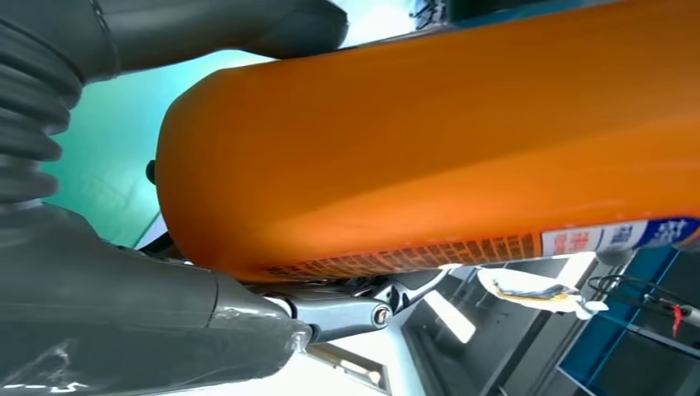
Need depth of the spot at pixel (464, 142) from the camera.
Somewhere near 8.2 cm.
